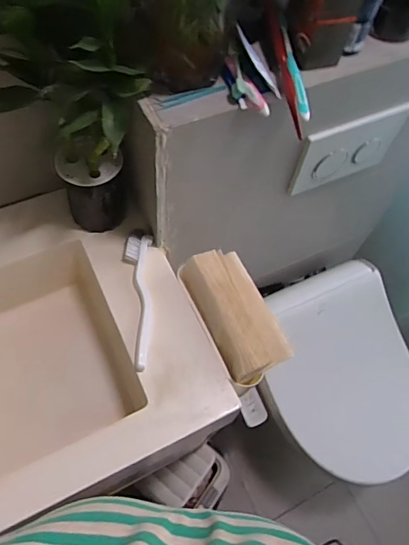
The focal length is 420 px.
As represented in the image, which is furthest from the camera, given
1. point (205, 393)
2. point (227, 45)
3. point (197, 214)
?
point (197, 214)

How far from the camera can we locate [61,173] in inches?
25.60

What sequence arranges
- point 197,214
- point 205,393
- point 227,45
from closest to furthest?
point 227,45 < point 205,393 < point 197,214

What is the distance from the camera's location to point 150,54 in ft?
1.692

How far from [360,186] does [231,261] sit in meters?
0.684

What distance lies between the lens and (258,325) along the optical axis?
26.12 inches

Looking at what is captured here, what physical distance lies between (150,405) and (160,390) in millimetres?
26

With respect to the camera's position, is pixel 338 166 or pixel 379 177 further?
pixel 379 177

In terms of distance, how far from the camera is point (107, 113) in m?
0.516

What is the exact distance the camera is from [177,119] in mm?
534

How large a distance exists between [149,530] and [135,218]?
22.48 inches

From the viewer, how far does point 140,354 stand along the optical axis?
65.4cm

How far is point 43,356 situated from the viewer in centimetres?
79.4

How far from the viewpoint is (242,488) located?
4.882 ft

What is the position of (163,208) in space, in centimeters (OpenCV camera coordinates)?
(-6.6, -10.3, 67.5)

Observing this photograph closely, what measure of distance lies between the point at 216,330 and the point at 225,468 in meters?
0.671

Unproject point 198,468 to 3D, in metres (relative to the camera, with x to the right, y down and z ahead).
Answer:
(-0.017, 0.504, 1.130)

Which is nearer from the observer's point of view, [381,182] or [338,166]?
[338,166]

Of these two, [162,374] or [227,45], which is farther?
[162,374]

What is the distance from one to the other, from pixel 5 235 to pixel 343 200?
3.180ft

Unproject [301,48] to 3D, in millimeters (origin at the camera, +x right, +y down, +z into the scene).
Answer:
(136, -315, 588)

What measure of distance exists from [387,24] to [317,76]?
0.482 ft

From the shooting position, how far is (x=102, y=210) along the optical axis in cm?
72.7
